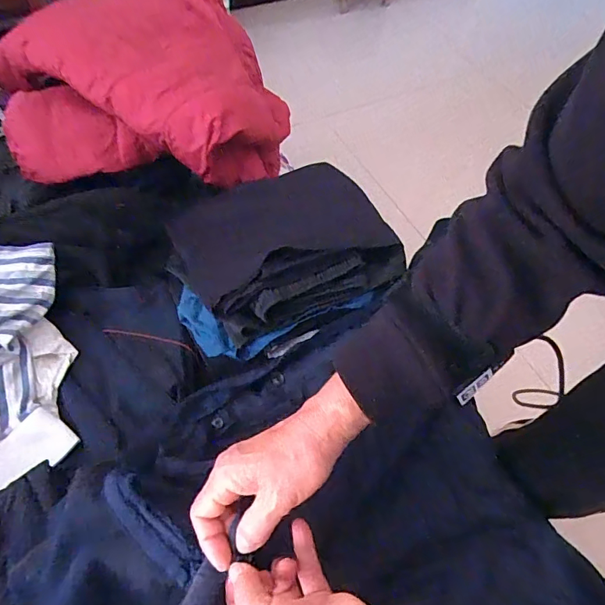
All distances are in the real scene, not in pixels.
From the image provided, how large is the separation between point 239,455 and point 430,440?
35.7 centimetres

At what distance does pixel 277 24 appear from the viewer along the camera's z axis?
196.1cm

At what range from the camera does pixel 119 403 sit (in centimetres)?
60.5

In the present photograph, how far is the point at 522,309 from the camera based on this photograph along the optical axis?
12.87 inches

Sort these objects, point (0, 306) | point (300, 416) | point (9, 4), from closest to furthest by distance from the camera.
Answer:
point (300, 416)
point (0, 306)
point (9, 4)

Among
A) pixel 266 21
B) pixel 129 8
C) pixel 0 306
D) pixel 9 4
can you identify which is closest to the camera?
pixel 0 306

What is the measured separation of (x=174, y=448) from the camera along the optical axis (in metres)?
0.52

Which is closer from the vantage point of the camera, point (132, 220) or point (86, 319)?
point (86, 319)

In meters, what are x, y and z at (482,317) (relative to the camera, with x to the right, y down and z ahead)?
(0.127, 0.011, 0.329)

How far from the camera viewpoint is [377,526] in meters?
0.57

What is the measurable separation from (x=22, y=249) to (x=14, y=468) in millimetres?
285

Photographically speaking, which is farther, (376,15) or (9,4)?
(376,15)

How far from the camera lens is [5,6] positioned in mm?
1238

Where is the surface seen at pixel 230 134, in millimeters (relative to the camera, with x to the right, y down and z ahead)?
(-112, -259, 714)

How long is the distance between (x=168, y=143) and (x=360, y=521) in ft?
2.00

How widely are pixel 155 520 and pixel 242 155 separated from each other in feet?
1.87

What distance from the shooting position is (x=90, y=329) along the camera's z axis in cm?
64.5

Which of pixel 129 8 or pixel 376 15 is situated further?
pixel 376 15

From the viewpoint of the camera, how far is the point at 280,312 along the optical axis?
22.67 inches

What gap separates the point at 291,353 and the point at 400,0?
7.404 ft

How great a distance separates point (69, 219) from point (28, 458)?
13.39 inches

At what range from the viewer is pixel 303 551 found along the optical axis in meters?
0.35

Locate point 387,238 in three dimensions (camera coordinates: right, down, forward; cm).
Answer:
(11.2, -8.3, 60.9)
